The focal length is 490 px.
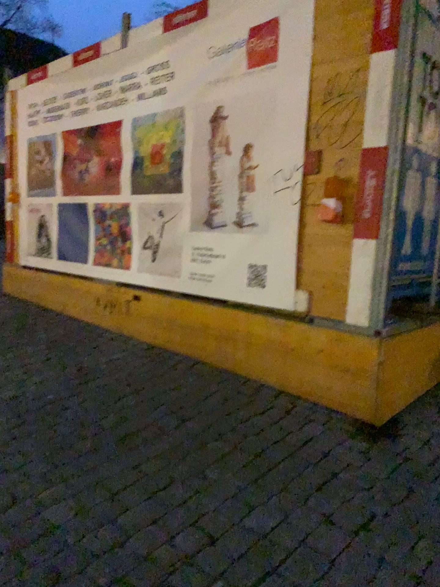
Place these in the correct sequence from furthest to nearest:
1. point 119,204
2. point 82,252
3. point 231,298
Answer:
point 82,252, point 119,204, point 231,298

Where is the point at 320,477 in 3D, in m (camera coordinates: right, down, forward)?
(0.47, 0.88, 2.25)

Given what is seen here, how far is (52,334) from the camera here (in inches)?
172

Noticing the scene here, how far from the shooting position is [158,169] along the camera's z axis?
156 inches

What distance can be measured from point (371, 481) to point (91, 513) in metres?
1.24

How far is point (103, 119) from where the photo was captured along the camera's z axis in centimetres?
448

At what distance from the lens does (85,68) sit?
4.67m

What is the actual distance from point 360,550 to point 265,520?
365 mm

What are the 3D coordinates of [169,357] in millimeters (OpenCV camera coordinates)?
(-383, 546, 3764)

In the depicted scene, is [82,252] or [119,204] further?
[82,252]

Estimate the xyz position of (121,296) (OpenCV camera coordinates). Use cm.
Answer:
(-88, 8, 438)

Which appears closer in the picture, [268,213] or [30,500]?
[30,500]

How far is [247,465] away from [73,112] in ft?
13.0

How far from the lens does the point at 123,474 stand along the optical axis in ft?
7.27

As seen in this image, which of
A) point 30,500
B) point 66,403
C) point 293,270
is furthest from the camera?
point 293,270

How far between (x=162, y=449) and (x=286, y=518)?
0.75 metres

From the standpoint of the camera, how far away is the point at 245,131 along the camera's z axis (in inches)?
130

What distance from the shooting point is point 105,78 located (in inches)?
174

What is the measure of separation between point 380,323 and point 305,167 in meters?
1.06

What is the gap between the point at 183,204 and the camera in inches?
149

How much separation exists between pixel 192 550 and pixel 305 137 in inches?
91.8

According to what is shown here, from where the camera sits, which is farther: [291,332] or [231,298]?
[231,298]

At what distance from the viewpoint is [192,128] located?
3.65 m
